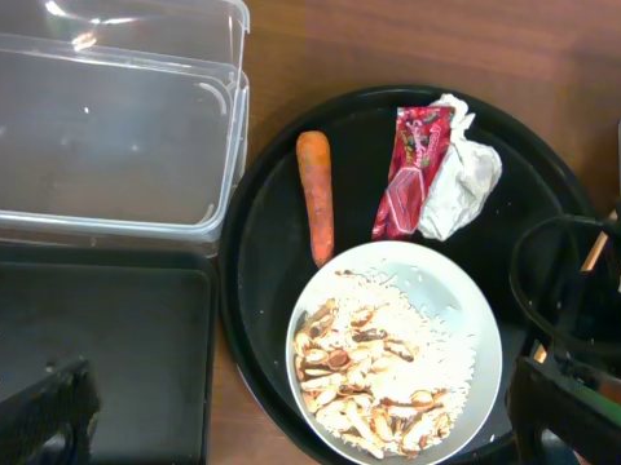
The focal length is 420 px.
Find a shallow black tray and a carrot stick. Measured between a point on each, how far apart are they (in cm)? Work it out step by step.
Shallow black tray: at (47, 323), depth ≈ 34.4 cm
Carrot stick: at (315, 194), depth ≈ 37.3 cm
Gap in the image plane ≈ 24.7 cm
Depth gap = 37.3 - 34.4 = 2.9 cm
Straight-line distance = √(gap in the image plane² + depth gap²) = √(24.7² + 2.9²) = 24.9 cm
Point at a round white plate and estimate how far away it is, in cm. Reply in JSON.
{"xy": [467, 305], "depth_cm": 37.6}
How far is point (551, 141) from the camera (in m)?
0.444
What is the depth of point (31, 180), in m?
0.372
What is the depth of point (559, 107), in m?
0.455
